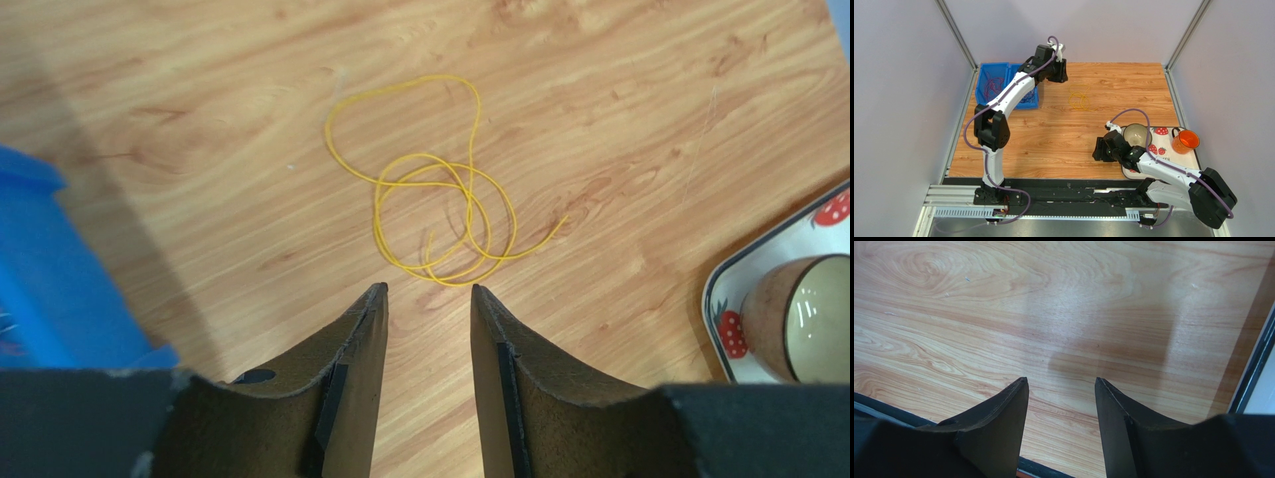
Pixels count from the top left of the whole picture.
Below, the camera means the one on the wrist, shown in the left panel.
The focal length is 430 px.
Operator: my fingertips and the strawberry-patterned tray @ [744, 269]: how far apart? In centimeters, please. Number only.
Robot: 40.5
